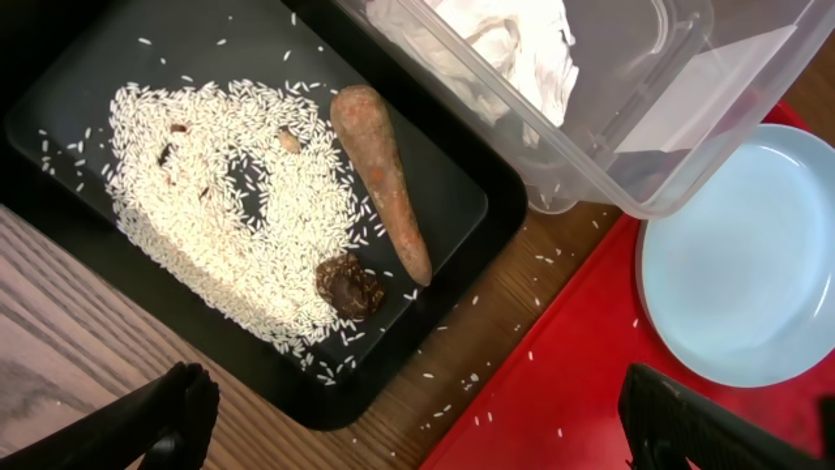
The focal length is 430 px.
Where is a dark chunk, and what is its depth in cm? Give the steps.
Position in the image: (349, 287)
Endpoints: (325, 262), (373, 312)
Size in pixels = sqrt((373 - 325)^2 + (312 - 262)^2) = 69 px
Actual size ≈ 4.2 cm
Distance from the camera = focal length * actual size / size in pixels = 430 * 4.2 / 69 = 26.2 cm
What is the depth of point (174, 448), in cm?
8.3
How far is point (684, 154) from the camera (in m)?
0.206
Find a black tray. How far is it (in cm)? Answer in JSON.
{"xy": [465, 187], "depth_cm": 27.7}
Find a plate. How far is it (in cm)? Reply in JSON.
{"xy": [737, 255], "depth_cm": 30.9}
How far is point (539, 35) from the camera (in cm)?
25.8
